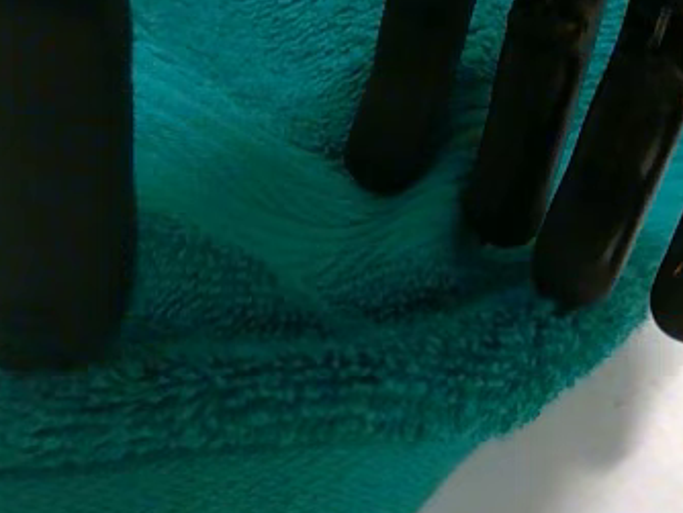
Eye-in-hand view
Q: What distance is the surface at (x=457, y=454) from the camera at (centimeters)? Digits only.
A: 12.9
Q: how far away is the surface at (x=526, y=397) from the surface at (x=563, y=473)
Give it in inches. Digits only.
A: 0.6
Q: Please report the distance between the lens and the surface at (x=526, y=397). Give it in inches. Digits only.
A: 5.5
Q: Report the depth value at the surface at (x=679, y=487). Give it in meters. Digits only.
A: 0.139
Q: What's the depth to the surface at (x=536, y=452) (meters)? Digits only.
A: 0.134
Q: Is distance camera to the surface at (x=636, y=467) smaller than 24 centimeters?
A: yes
